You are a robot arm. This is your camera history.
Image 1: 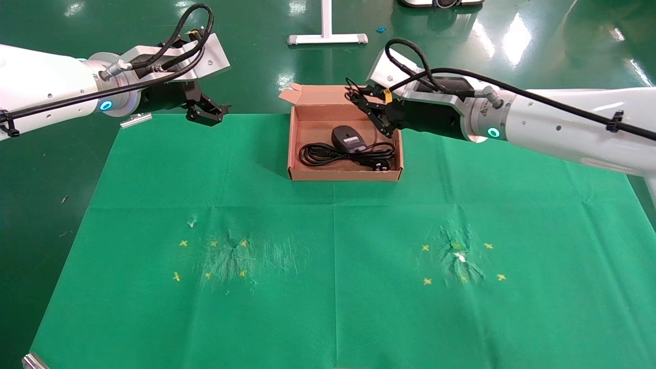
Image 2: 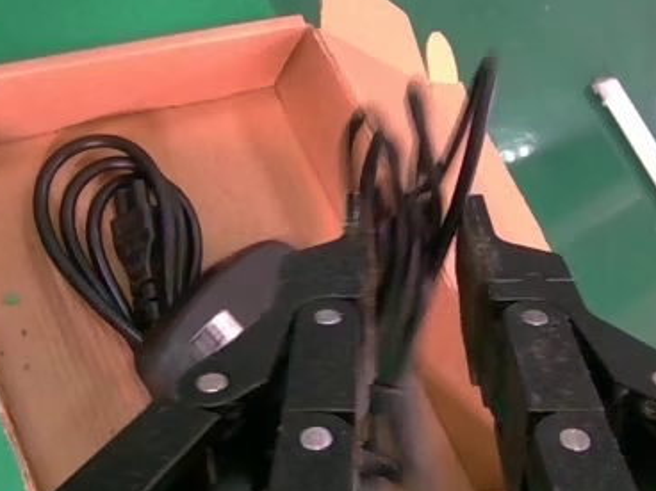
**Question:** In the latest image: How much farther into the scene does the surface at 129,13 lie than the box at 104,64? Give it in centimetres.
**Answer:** 7.6

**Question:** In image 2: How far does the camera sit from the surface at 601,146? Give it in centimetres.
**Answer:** 151.6

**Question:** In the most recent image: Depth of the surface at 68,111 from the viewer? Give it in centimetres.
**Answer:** 31.8

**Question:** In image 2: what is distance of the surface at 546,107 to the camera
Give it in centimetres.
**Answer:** 148.4

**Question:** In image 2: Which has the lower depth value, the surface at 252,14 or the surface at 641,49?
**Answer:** surface at 252,14

